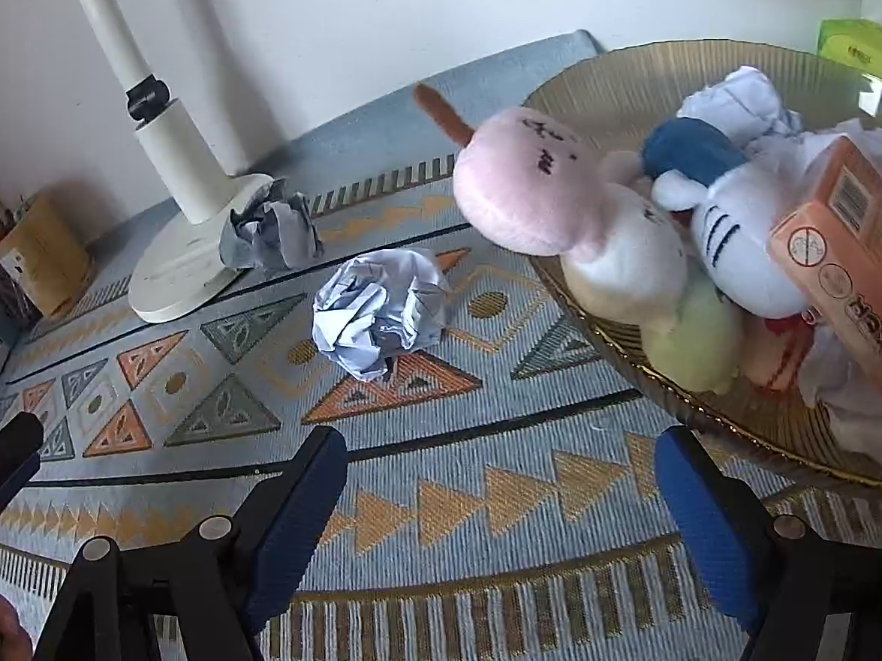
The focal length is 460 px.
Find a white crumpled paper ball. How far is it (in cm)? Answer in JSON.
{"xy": [380, 311], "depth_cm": 16.8}
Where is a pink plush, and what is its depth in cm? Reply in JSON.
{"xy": [531, 193], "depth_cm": 10.1}
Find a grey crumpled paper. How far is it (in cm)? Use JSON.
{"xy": [272, 232], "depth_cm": 22.9}
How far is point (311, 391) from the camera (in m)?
0.204
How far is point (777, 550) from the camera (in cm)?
6.1
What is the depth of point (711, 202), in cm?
11.7
